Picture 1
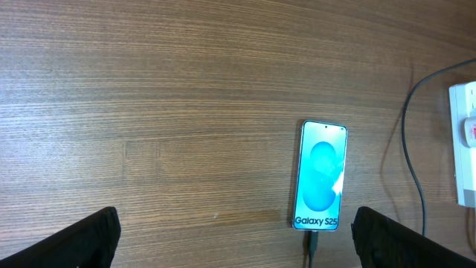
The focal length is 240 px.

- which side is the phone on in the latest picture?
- right
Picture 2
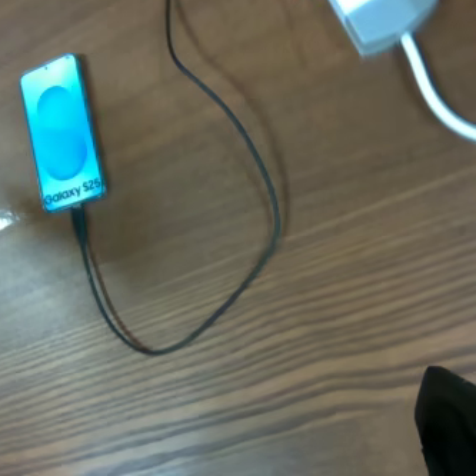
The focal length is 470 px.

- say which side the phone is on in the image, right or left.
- left
